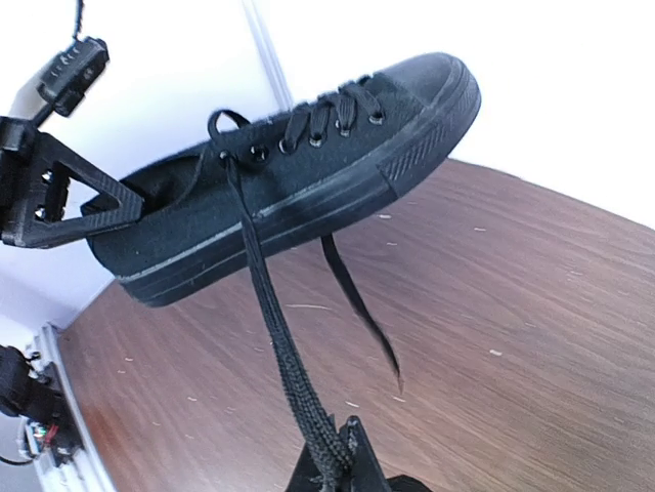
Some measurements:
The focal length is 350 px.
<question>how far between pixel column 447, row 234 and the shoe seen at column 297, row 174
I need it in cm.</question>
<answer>about 33.8 cm</answer>
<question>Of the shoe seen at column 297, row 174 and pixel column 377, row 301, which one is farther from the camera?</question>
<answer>pixel column 377, row 301</answer>
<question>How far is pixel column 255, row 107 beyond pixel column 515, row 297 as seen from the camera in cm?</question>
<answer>about 38.3 cm</answer>
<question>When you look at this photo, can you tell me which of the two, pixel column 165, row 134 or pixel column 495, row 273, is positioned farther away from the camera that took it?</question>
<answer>pixel column 165, row 134</answer>
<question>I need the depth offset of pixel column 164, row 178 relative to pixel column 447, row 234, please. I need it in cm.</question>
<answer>about -26.6 cm</answer>
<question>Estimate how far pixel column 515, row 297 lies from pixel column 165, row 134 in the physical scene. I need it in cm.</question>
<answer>about 65.6 cm</answer>
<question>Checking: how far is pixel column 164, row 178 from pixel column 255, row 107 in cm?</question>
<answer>about 62.9 cm</answer>
